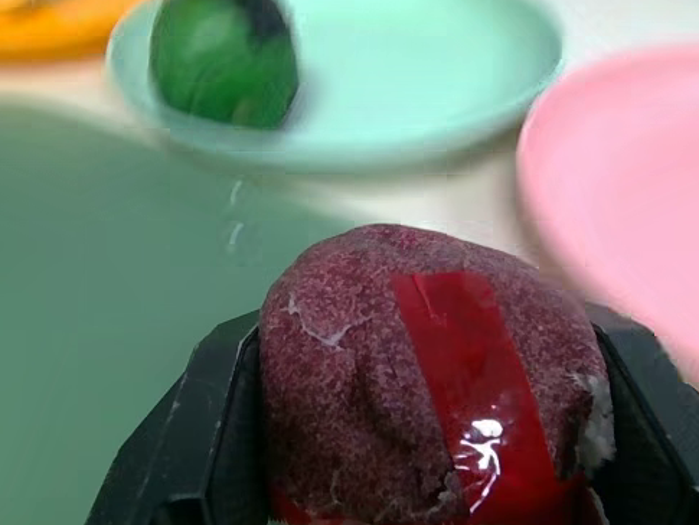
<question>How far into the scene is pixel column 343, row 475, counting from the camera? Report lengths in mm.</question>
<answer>64</answer>
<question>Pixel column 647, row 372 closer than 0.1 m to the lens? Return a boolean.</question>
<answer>True</answer>
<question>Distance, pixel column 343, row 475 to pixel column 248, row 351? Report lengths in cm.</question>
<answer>2.2</answer>
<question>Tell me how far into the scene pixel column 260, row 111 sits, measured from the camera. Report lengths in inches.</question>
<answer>8.6</answer>
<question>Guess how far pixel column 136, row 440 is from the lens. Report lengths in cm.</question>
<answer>6.5</answer>
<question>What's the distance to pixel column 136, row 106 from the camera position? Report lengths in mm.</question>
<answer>228</answer>
